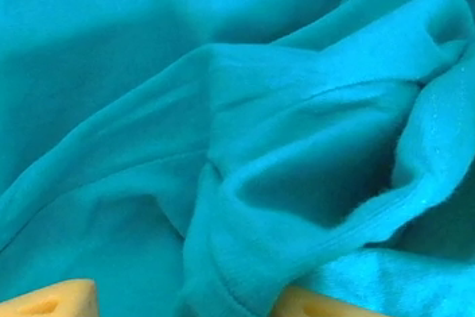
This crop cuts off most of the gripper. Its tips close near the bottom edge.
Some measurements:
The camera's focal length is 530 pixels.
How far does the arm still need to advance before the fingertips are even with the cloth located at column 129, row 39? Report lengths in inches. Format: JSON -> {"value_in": 3.3}
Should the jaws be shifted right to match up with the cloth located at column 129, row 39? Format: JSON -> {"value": false}
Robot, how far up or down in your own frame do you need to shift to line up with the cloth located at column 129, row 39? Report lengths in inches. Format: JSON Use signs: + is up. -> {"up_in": 0.9}
